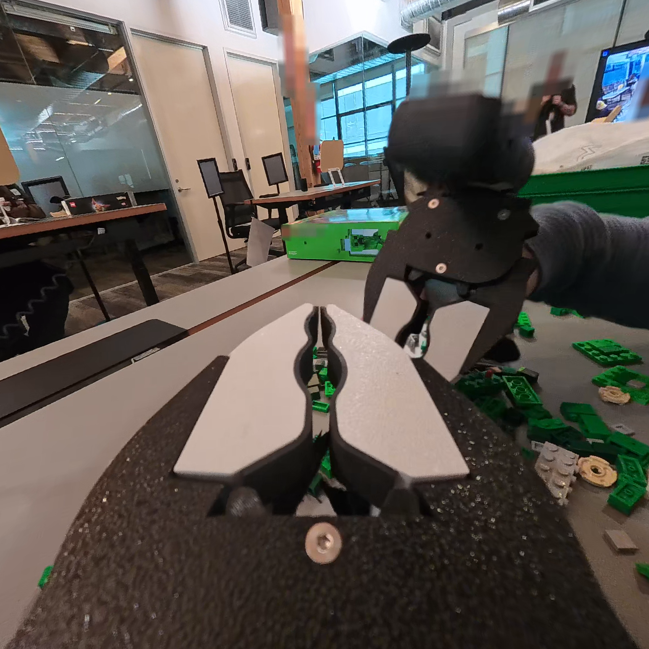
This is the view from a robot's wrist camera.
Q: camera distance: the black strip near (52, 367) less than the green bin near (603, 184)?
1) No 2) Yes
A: 2) Yes
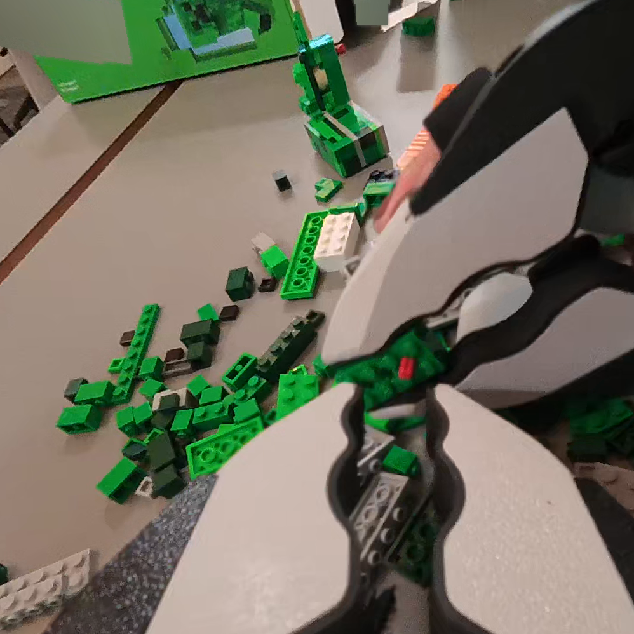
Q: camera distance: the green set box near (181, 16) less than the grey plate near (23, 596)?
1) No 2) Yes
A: 1) No
